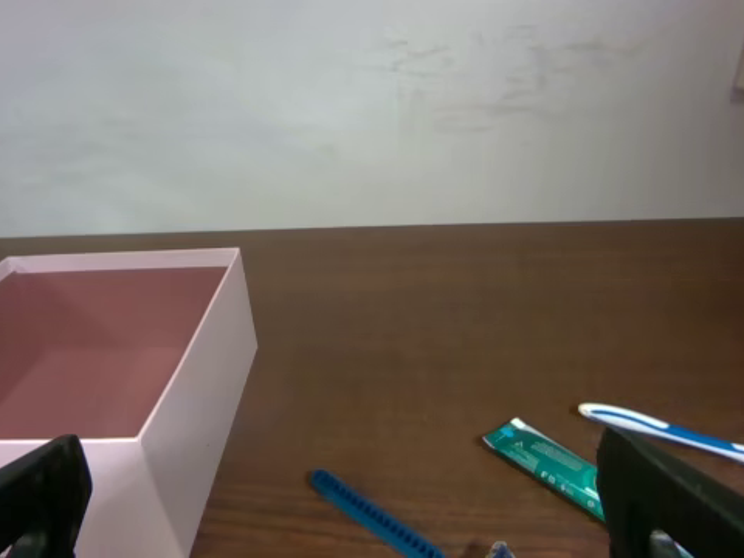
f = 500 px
> If I'm the end effector, what's the offset to the blue comb from my fingertips, in mm? Roughly is fine. Format: JSON Count left and down and forward as positive.
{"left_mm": -23, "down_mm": 158, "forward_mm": 118}
> Is the gripper to the left of the toothpaste in the image? Format: JSON
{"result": true}
> Along the tool's pointing axis, how far past the tip is the toothpaste, in mm? Roughly is fine. Format: JSON
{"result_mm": 148}
